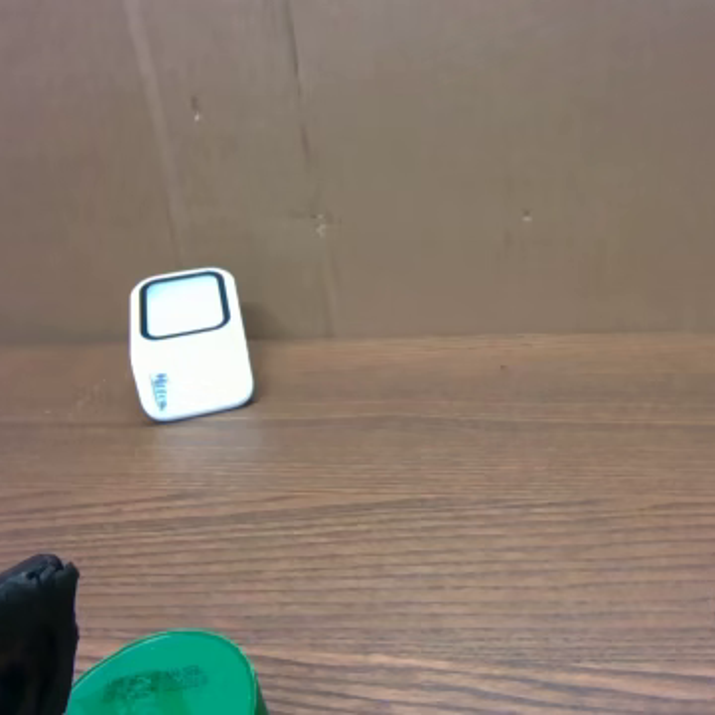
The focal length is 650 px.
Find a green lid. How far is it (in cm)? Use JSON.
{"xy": [179, 674], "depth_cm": 20.7}
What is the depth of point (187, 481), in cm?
44.8
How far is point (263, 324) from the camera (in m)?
0.66
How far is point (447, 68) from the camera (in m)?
0.54
